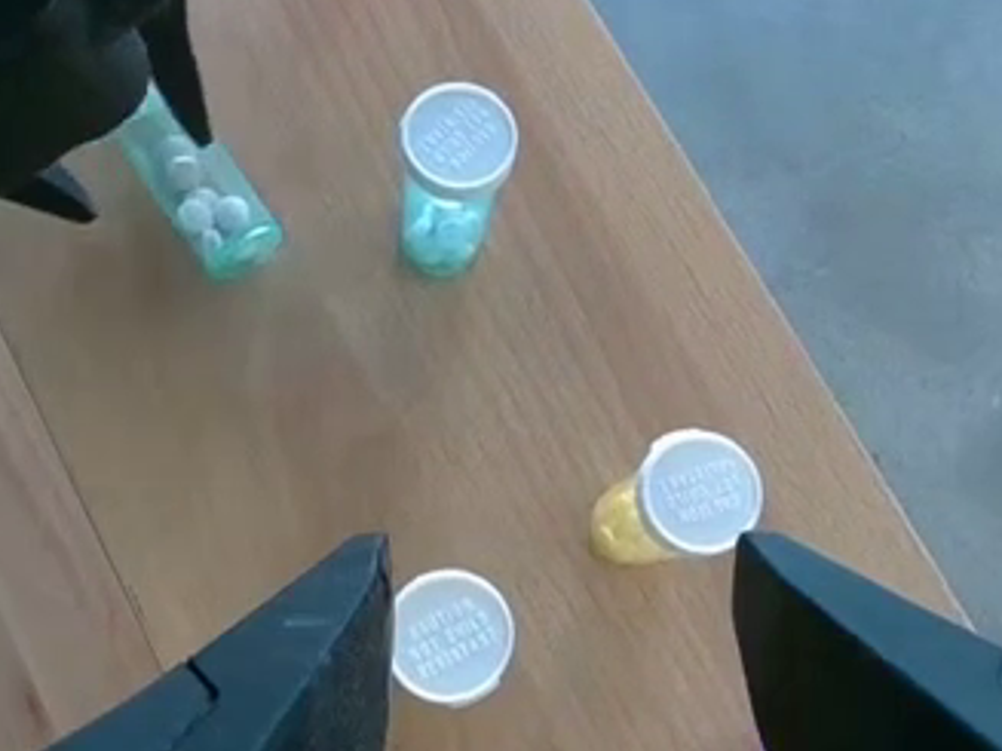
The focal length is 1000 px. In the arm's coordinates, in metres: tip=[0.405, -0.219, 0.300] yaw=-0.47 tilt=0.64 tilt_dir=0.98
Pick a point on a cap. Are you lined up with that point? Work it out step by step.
Cap: at (448, 611)
Spot straight below the gripper: (497, 621)
Gap right in the picture: about -0.009 m
Gap up in the picture: about 0.002 m
Picture right, in the arm's axes = (cos(yaw), sin(yaw)) = (cos(-0.47), sin(-0.47)) = (0.892, -0.453)
Picture up, in the arm's axes = (-sin(yaw), cos(yaw)) = (0.453, 0.892)
Move = gap right * picture right + gap up * picture up = -0.009 * (0.892, -0.453) + 0.002 * (0.453, 0.892) = (-0.007, 0.006) m
Target = tip + move = (0.405, -0.219) + (-0.007, 0.006) = (0.398, -0.213) m
Length of the move = sqrt((-0.007)^2 + 0.006^2) = 0.009 m
Lined up (within 0.02 m)? 0.009 < 0.02, so yes
